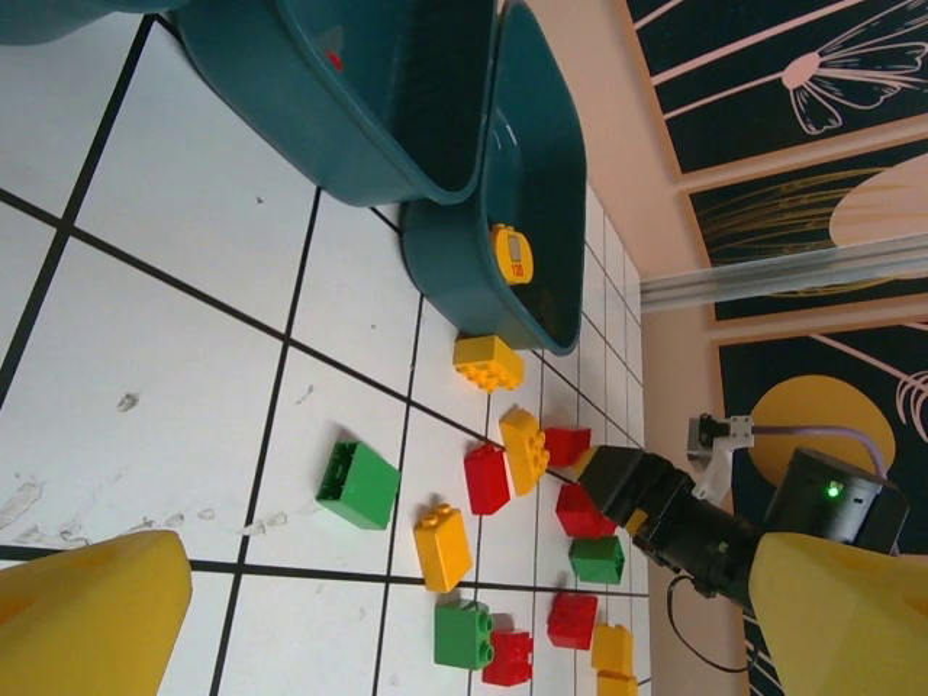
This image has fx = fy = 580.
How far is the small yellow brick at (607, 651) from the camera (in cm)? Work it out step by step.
Actual size ≈ 4.0 cm
Edges: (592, 651), (632, 651)
Size in the image = 632 − 592 = 40 px
Distance = focal length × actual size / size in the image = 580 × 4.0 / 40 = 58.0 cm
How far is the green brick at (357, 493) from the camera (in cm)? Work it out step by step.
Actual size ≈ 3.5 cm
Edges: (348, 521), (372, 452)
Size in the image = √((372 − 348)² + (521 − 452)²) = 73 px
Distance = focal length × actual size / size in the image = 580 × 3.5 / 73 = 27.8 cm
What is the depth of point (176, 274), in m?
0.220
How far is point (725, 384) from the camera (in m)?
0.881
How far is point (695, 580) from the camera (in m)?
0.429
